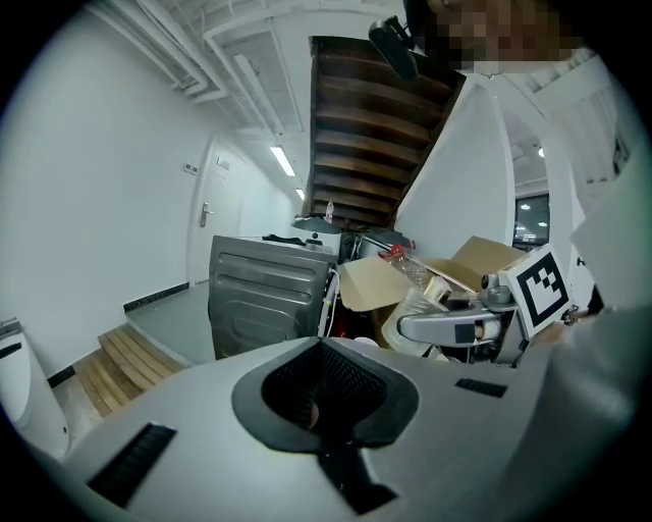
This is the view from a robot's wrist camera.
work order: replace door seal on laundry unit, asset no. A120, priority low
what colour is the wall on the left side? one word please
white
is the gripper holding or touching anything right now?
it doesn't look like the gripper is holding anything.
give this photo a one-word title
clutter
0.4 metres — is the surface at (277, 312) closer than that to the camera? True or false?
False
I'm trying to tell which is farther from the camera, the surface at (368, 176) or the grey washing machine seen at (270, 292).
The surface at (368, 176)
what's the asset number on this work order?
the asset number is A120.
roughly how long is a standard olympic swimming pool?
50 metres
